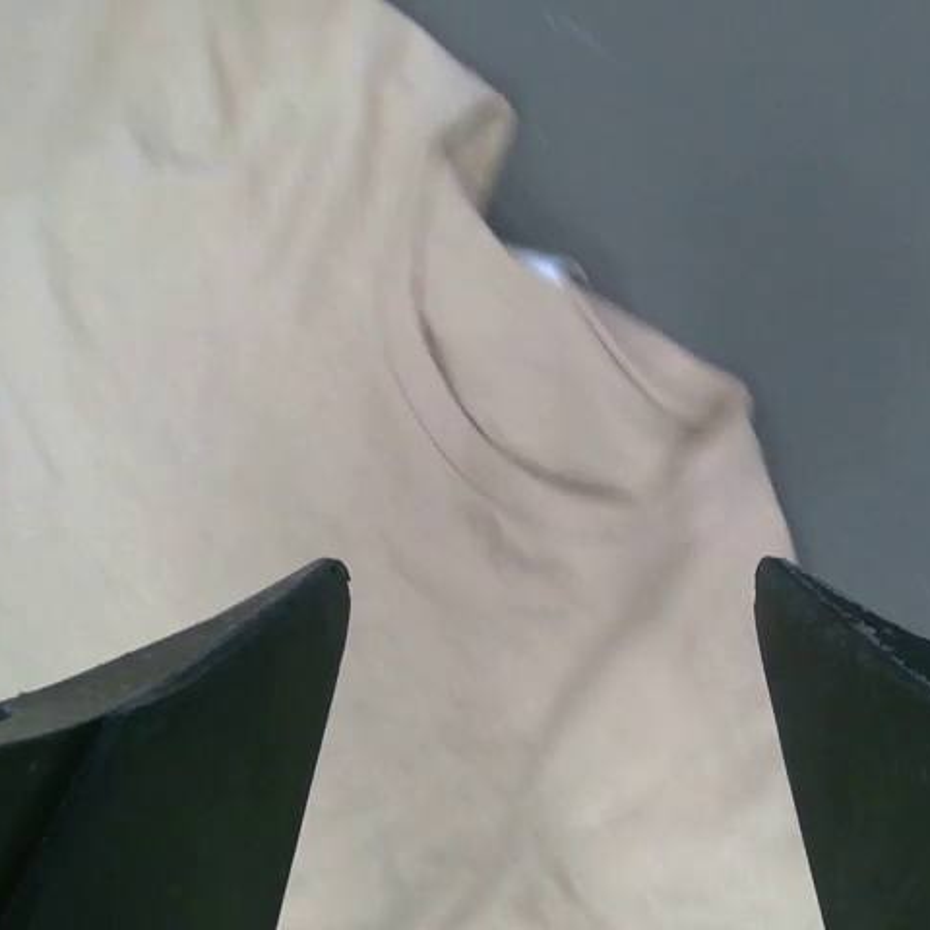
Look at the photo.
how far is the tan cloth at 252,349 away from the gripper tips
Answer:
22.3 centimetres
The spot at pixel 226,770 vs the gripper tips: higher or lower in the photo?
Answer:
lower
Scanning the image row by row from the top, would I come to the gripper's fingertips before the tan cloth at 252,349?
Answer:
no
